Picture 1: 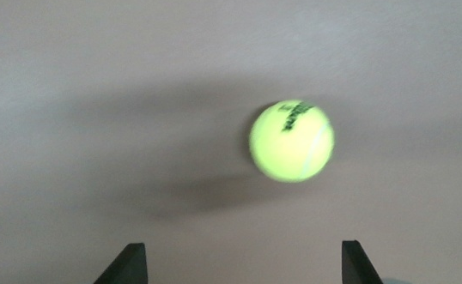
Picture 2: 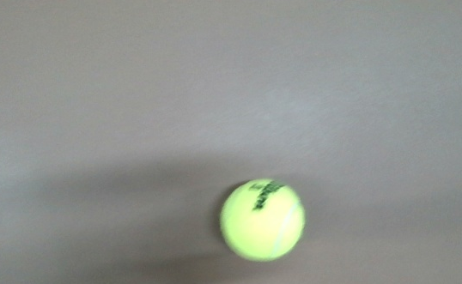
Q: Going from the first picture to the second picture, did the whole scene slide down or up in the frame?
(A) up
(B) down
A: B
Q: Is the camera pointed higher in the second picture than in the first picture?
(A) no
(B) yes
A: B
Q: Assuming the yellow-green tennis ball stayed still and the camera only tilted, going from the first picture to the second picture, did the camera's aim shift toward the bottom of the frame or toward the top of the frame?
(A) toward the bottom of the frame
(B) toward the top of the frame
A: B
